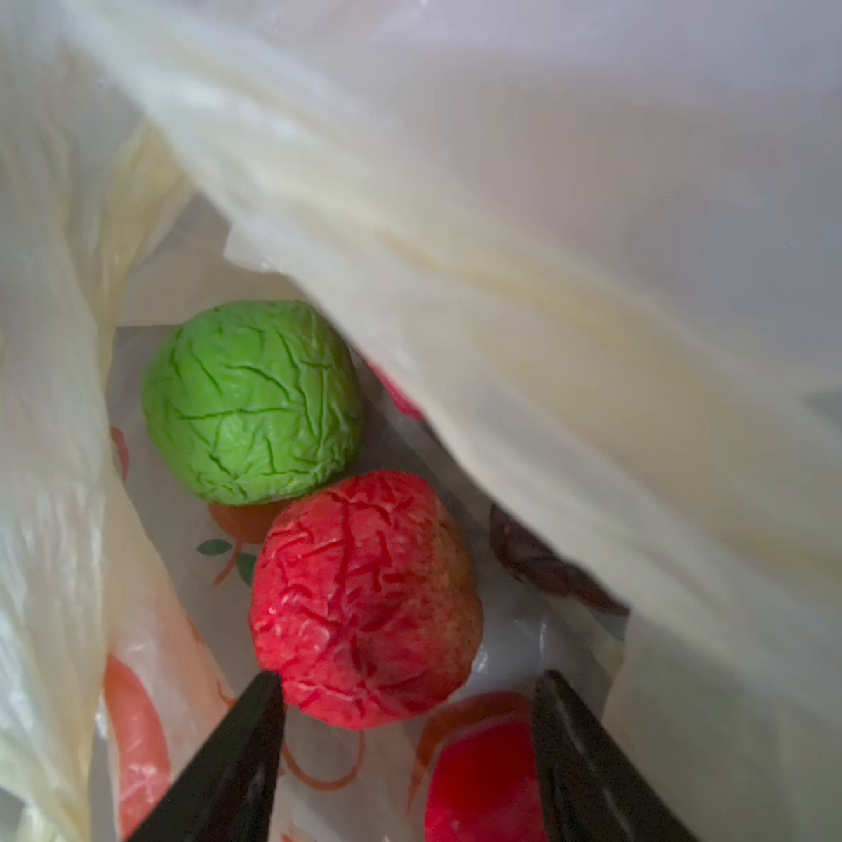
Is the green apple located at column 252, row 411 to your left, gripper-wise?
Yes
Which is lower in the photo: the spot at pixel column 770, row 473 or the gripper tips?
The gripper tips
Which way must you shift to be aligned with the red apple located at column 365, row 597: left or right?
Left
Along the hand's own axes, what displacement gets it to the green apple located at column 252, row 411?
4.4cm left / 3.7cm up / 4.6cm forward
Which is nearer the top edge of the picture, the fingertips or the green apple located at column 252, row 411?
The green apple located at column 252, row 411
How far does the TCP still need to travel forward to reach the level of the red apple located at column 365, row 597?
Roughly 1.8cm
